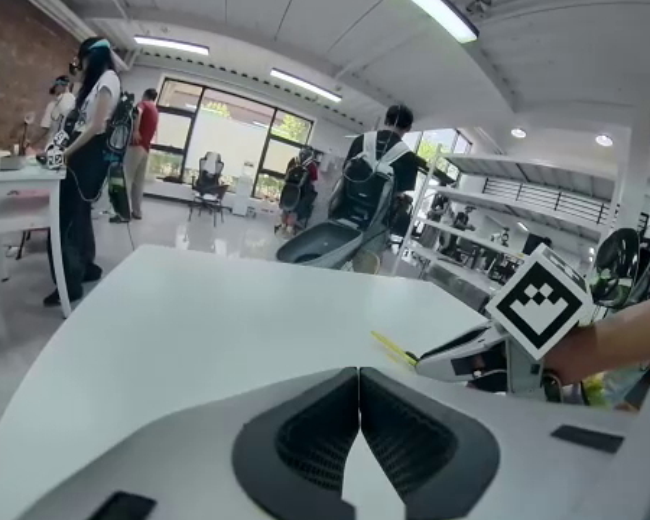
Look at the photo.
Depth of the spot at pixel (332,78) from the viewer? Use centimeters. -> 274.9 cm.
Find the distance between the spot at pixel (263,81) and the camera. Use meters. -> 3.850 m.
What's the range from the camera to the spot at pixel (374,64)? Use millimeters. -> 2360 mm.
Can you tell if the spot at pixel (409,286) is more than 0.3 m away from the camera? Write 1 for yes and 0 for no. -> 1
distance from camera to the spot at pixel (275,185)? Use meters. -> 5.075 m.
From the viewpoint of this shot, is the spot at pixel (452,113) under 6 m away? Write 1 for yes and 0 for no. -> 1
